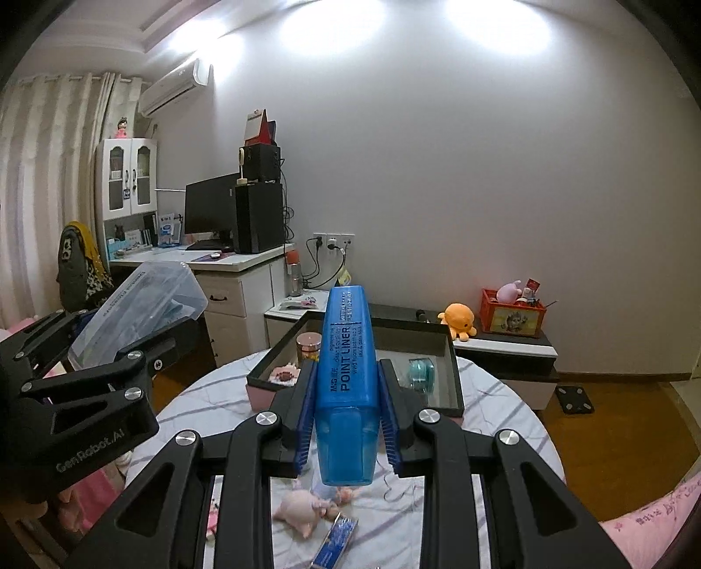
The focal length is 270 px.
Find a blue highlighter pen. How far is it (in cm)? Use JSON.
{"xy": [346, 413], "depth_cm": 8.9}
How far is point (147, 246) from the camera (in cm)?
176.0
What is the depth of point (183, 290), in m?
0.125
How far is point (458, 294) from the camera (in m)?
1.379
